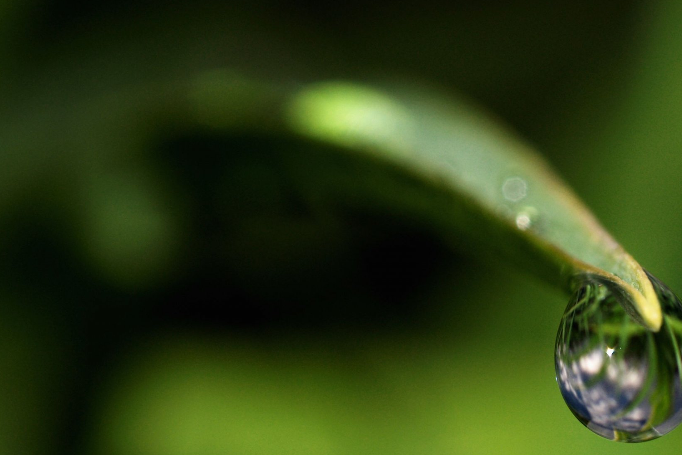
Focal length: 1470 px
(1) the depth at point <87, 132>? [inches] Round it.
Solution: 2 inches
(2) Give the 3D distance separating point <87, 132> and the tiny water bead located at <627, 364>. [inches] Round it.
Solution: 1 inch
(3) More than 2 inches between the camera and the tiny water bead located at <627, 364>? Answer yes or no.
Solution: no
(4) how far away is point <97, 191> from the camera in this shot
[inches] Round it.
Solution: 2 inches
(5) depth of point <223, 88>
[inches] Round it.
Solution: 2 inches
(6) Tell me the distance from the camera to point <88, 121>. [inches] Round it.
Solution: 2 inches
